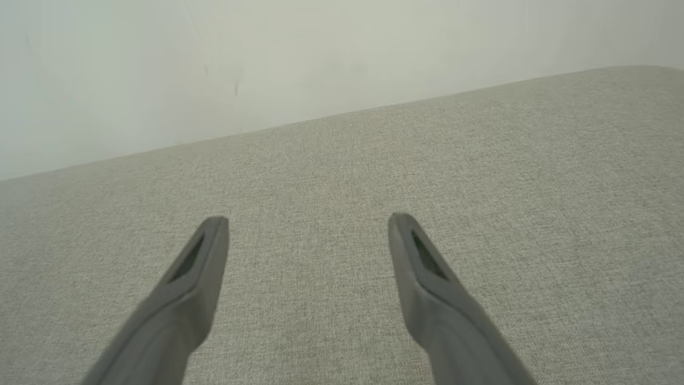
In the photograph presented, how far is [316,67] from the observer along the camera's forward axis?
1.925 feet

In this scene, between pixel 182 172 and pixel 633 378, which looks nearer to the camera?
pixel 633 378

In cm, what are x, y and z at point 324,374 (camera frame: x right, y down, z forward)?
(-0.8, 8.4, 18.0)

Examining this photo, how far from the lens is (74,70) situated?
573 mm

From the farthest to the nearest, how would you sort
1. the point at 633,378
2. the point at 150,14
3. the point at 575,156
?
1. the point at 150,14
2. the point at 575,156
3. the point at 633,378

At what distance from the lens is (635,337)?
17.4 cm

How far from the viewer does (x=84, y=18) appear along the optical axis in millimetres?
540

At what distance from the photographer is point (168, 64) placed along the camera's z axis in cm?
57.6

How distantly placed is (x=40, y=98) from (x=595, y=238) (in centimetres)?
72.2

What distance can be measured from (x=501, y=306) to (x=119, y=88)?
1.988 feet

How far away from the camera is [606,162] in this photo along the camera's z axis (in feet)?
0.91

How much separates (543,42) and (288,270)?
1.731 feet

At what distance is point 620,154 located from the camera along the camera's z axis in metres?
0.28

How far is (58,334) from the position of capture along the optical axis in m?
0.22

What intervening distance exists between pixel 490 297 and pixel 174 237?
21.1 cm

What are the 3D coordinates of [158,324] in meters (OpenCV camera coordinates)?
(-0.035, 0.025, 0.074)

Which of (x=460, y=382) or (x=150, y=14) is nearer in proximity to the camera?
(x=460, y=382)

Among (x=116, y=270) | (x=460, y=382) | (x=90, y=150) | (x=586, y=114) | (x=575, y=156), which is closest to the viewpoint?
(x=460, y=382)

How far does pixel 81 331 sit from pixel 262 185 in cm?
15.9

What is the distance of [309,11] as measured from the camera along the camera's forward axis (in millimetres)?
548

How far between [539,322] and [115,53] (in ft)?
2.03

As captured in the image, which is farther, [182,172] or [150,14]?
[150,14]

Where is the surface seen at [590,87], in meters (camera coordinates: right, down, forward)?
(0.237, -0.101, 0.397)
